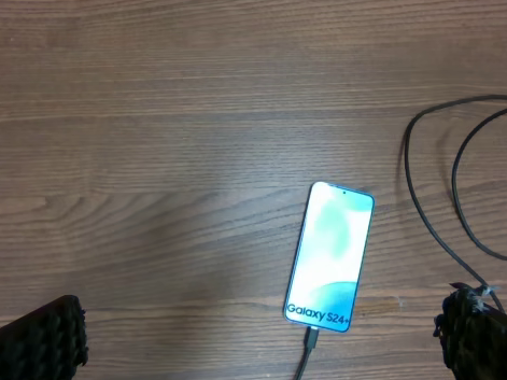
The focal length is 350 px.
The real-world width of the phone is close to 75 mm.
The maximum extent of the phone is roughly 158 mm.
